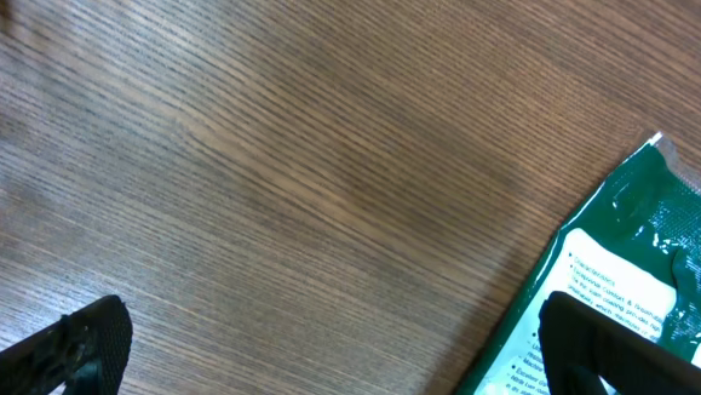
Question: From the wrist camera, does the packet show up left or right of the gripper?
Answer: right

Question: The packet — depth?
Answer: 16.8 cm

